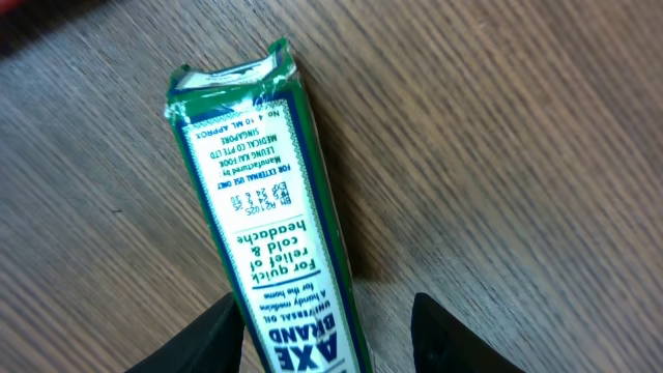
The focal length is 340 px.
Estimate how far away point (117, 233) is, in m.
0.113
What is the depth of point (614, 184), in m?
0.097
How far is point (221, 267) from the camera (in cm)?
11.2
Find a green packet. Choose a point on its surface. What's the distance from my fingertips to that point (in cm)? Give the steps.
Where the fingertips would meet: pixel (327, 309), depth: about 9.5 cm
Green packet: pixel (238, 109), depth: about 6.8 cm
Forward = object depth - fingertip depth = 6.8 - 9.5 = -2.7 cm
Right of the fingertips: about -1.8 cm
Down from the fingertips: about -5.0 cm
Total distance = sqrt(forward^2 + right^2 + down^2) = sqrt((-2.7)^2 + (-1.8)^2 + (-5.0)^2) = 6.0 cm
